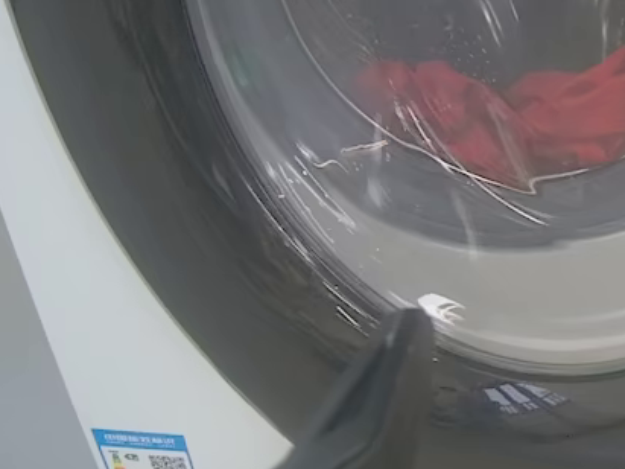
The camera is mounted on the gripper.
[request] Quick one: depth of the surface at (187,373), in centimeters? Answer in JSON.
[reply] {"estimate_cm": 53.1}
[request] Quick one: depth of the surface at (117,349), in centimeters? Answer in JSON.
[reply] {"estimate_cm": 53.5}
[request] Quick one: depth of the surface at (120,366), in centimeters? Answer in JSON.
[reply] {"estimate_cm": 54.2}
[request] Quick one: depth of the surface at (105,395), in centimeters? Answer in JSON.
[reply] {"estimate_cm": 55.9}
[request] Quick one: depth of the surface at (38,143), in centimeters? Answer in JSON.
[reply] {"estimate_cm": 46.6}
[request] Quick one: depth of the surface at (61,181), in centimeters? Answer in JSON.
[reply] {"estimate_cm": 47.7}
